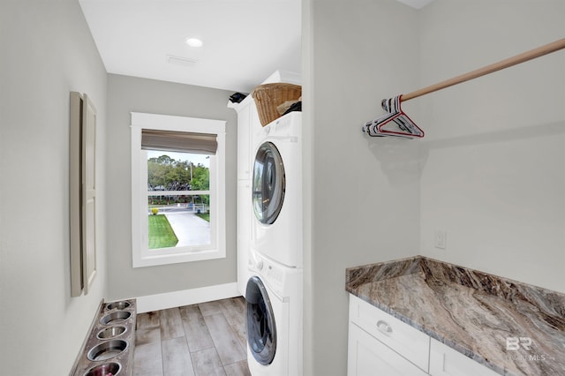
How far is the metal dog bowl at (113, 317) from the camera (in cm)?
249.6
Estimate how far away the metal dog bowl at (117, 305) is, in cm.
273.6
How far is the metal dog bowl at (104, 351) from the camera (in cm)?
198.6
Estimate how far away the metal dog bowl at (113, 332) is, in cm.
219.7
